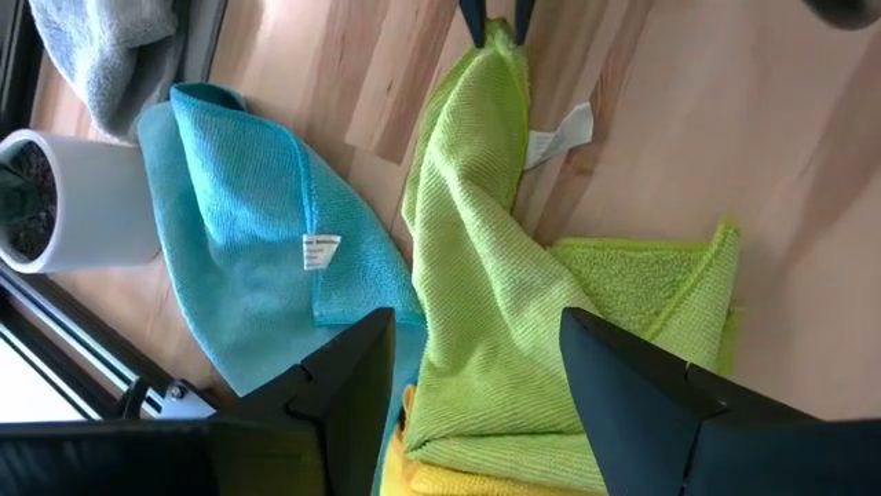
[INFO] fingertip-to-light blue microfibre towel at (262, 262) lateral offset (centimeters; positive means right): -12
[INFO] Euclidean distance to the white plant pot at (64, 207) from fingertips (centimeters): 29
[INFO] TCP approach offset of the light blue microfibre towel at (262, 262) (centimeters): 15
